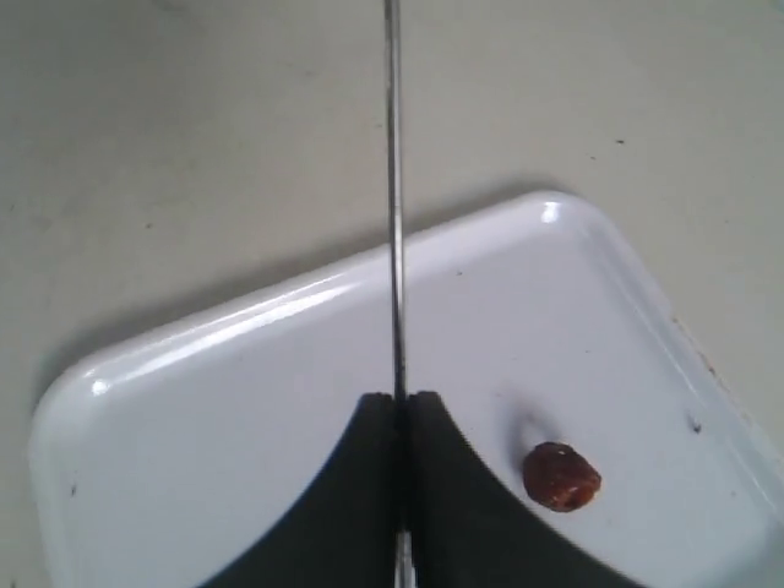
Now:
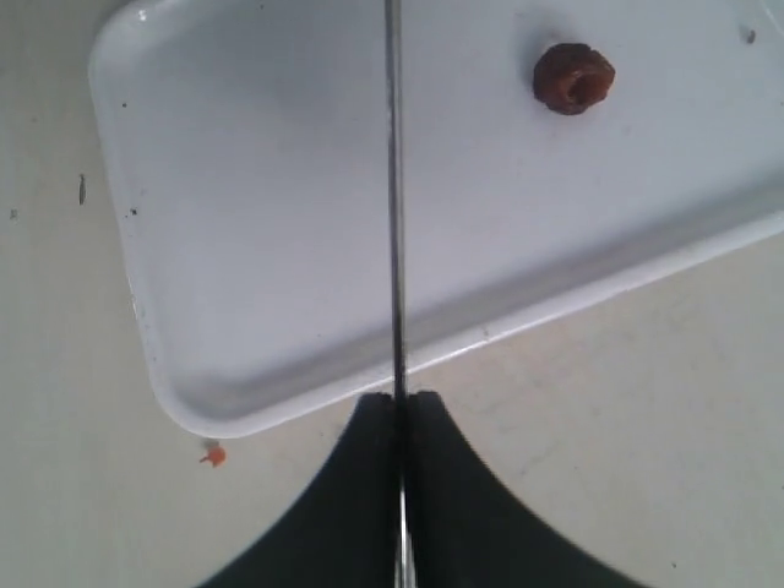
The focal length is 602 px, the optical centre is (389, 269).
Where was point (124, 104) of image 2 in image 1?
[70, 488]
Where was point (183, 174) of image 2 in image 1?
[145, 582]
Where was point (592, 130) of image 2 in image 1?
[580, 524]
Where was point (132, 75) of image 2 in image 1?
[81, 448]
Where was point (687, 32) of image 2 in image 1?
[645, 420]
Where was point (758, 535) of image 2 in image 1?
out of view
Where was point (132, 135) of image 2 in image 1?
[81, 530]
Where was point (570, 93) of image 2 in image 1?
[565, 504]
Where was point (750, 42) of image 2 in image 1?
[697, 431]
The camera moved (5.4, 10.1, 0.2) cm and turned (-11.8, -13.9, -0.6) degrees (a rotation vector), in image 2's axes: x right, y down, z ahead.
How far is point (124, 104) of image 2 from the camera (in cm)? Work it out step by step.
Match in image 1: (70, 488)
Lens distortion: small
Without the rotation = (70, 488) rotated by (11.8, 13.9, 0.6) degrees = (248, 340)
Parallax in y = 340 - 104 = 236 px
Pixels from centre = 340 - 269 = 71 px
Depth = (focal length * move down - pixels from centre * move ahead) / parallax = (602 * 10.1 - 71 * 0.2) / 236 = (6080.2 - 14.2) / 236 = 6066 / 236 = 25.7 cm
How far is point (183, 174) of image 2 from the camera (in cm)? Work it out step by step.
Match in image 1: (145, 582)
Lens distortion: small
Without the rotation = (145, 582) rotated by (11.8, 13.9, 0.6) degrees = (313, 422)
Parallax in y = 422 - 174 = 248 px
Pixels from centre = 422 - 269 = 153 px
Depth = (focal length * move down - pixels from centre * move ahead) / parallax = (602 * 10.1 - 153 * 0.2) / 248 = (6080.2 - 30.6) / 248 = 6049.6 / 248 = 24.4 cm
